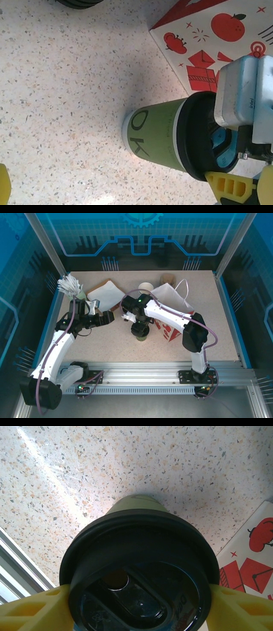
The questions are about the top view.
How far is the red-and-white bag near column 263, row 15 displaced vertically from the end effector's aim, in the end effector frame in m? Answer: up by 0.012 meters
How much does the wrist need to advance for the fingertips to be even with the red-and-white bag near column 263, row 15 in m? Answer: 0.205 meters
Could you work out how far sideways the hand has to go to line up with the coffee near column 159, row 136 in m? Answer: right by 0.027 meters
How far does the red-and-white bag near column 263, row 15 sit to either side of the jaws in m? Answer: right by 0.134 meters
From the camera, how far is the coffee near column 159, row 136 in m? Answer: 0.260 meters
